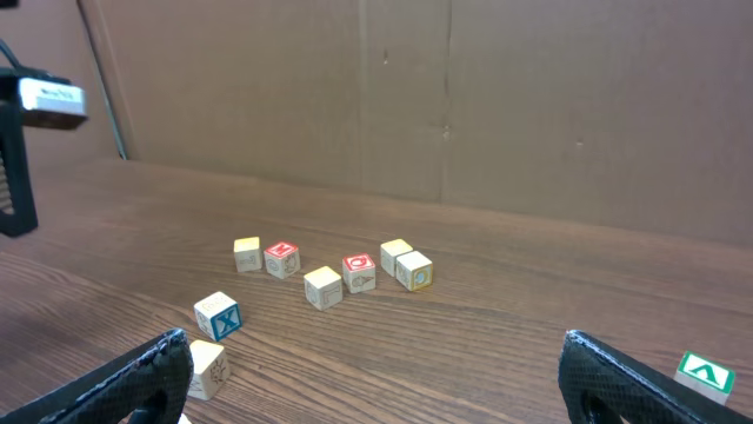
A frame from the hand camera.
How far do the fingertips need to slide left or right to match up with the whitish block located at (207, 352)? Tell me briefly. Answer: Just about 136 millimetres left.
